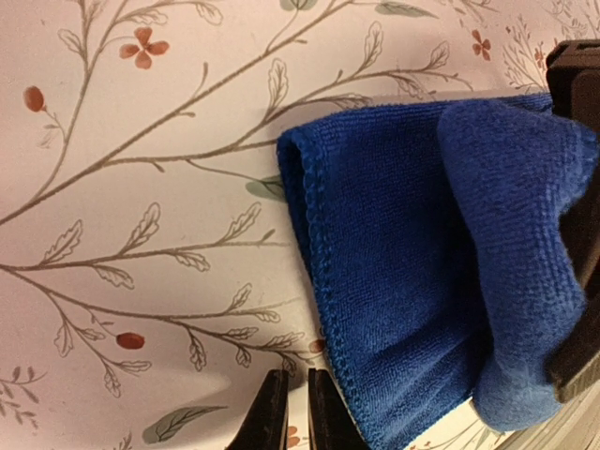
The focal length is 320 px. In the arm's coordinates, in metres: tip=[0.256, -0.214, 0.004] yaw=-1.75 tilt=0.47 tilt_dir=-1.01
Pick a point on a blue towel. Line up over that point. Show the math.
Blue towel: at (426, 206)
Where the gripper would land: (295, 377)
Gap right in the image: about 0.045 m
Gap up in the image: about 0.055 m
Image right, in the arm's axes = (cos(yaw), sin(yaw)) = (cos(-1.75), sin(-1.75)) = (-0.178, -0.984)
Image up, in the arm's axes = (-sin(yaw), cos(yaw)) = (0.984, -0.178)
Move = gap right * image right + gap up * image up = 0.045 * (-0.178, -0.984) + 0.055 * (0.984, -0.178) = (0.046, -0.054) m
New position = tip + move = (0.256, -0.214) + (0.046, -0.054) = (0.302, -0.268) m
Length of the move = sqrt(0.046^2 + (-0.054)^2) = 0.071 m
Lined up before moving (within 0.02 m)? 0.071 >= 0.02, so no
